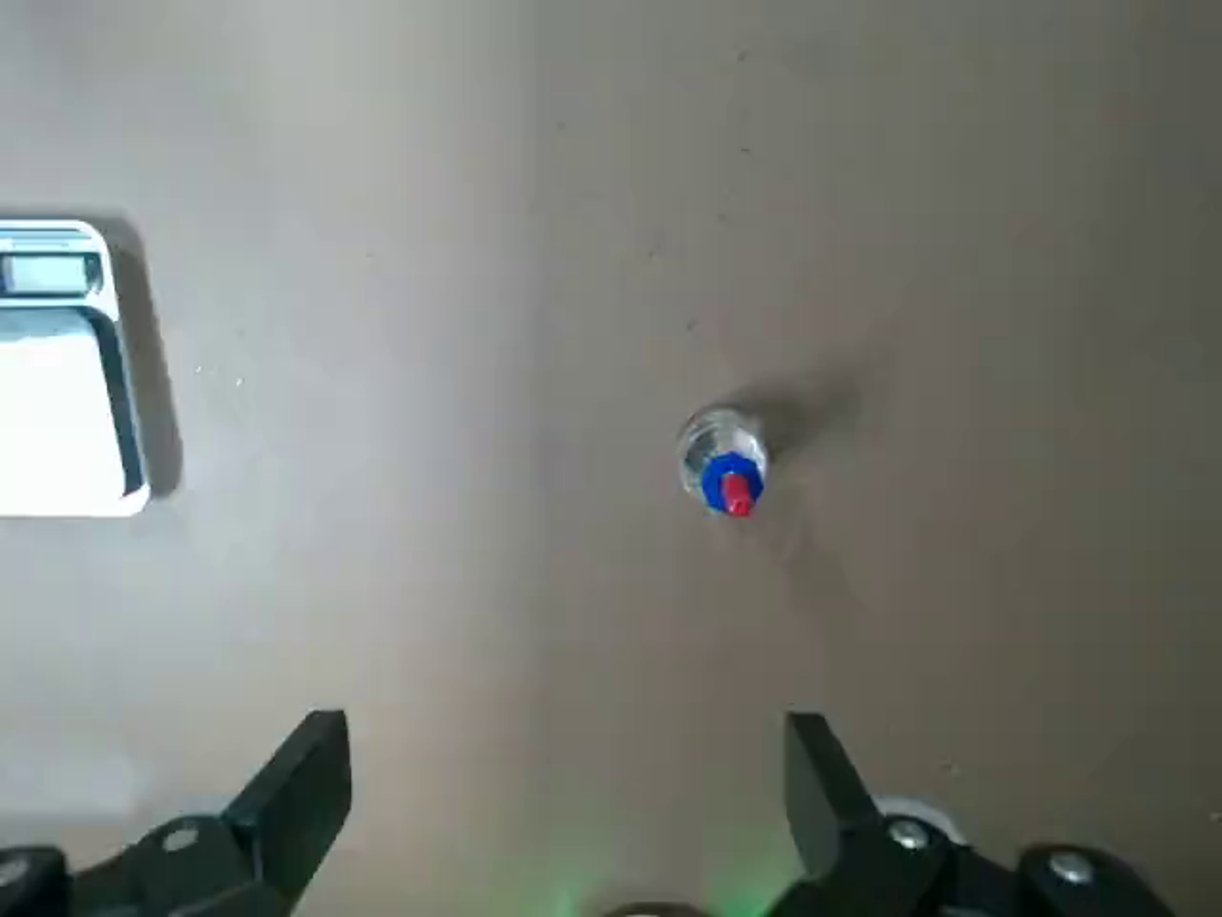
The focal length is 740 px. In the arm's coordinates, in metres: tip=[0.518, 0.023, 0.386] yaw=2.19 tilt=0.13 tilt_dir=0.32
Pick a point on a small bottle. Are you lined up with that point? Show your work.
Small bottle: pixel (722, 453)
Spot straight below the gripper: (623, 409)
Offset right in the image ≈ 0.062 m
Offset up in the image ≈ -0.012 m
Image right, in the arm's axes = (cos(yaw), sin(yaw)) = (cos(2.19), sin(2.19)) = (-0.580, 0.814)
Image up, in the arm's axes = (-sin(yaw), cos(yaw)) = (-0.814, -0.580)
Move = offset right · image right + offset up · image up = 0.062 · (-0.580, 0.814) + (-0.012) · (-0.814, -0.580) = (-0.026, 0.057) m
Goal = tip + move = (0.518, 0.023) + (-0.026, 0.057) = (0.492, 0.080) m
Distance to move = √((-0.026)² + 0.057²) = 0.063 m
Lined up (within 0.02 m)? 0.063 ≥ 0.02, so no
